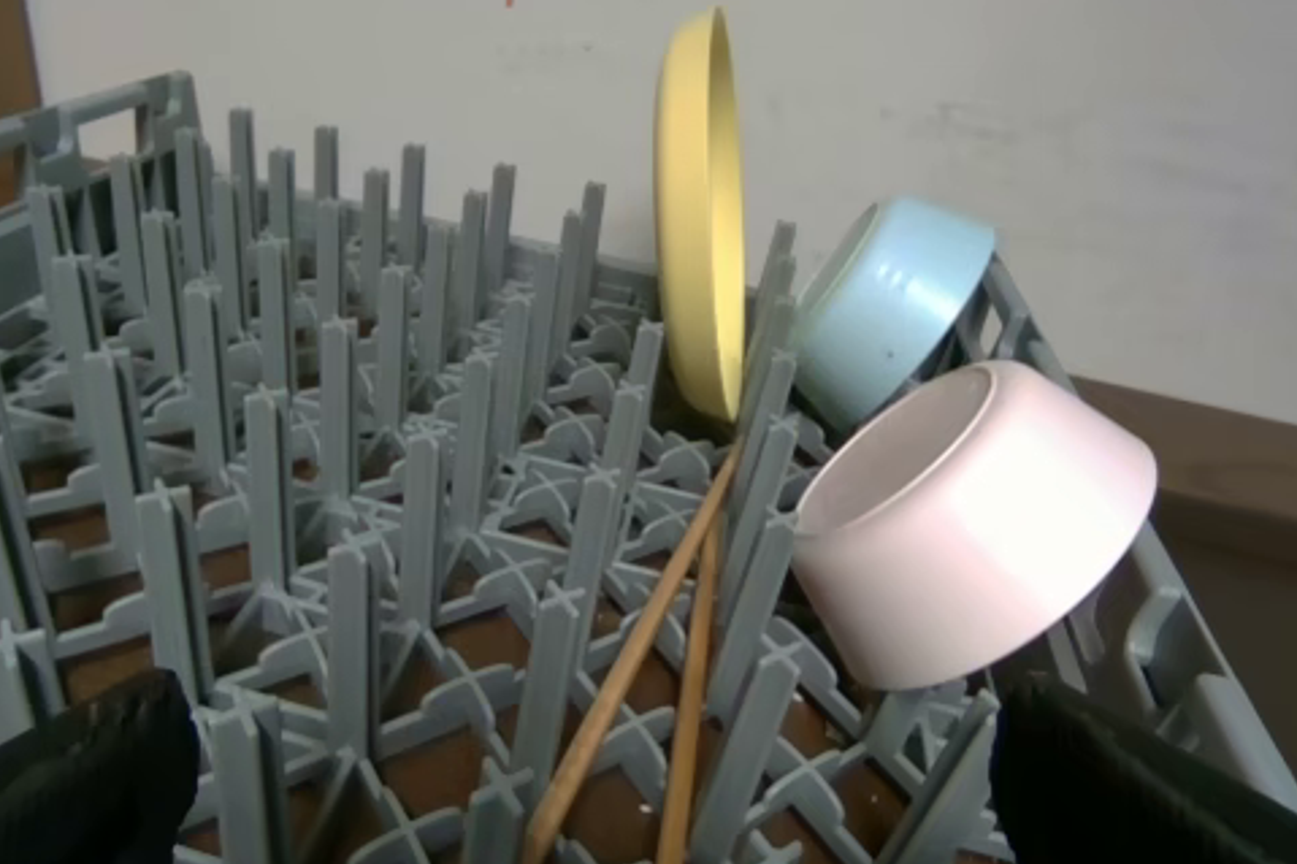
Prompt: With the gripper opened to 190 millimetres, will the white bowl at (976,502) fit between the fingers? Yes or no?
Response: Yes

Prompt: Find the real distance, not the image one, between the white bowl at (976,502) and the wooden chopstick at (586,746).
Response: Approximately 128 millimetres

